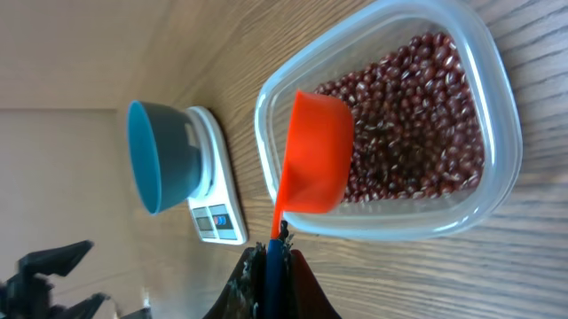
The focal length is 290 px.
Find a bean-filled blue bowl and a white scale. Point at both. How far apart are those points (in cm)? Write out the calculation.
Bean-filled blue bowl: pixel (164, 158), depth ≈ 35.6 cm
White scale: pixel (211, 200), depth ≈ 43.9 cm
Offset in the image plane ≈ 7.5 cm
Depth offset = 43.9 − 35.6 = 8.3 cm
Total distance = √(offset in the image plane² + depth offset²) = √(7.5² + 8.3²) = 11.2 cm
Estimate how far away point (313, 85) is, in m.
0.21
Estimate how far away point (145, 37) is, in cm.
63.3
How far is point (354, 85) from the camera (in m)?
0.20
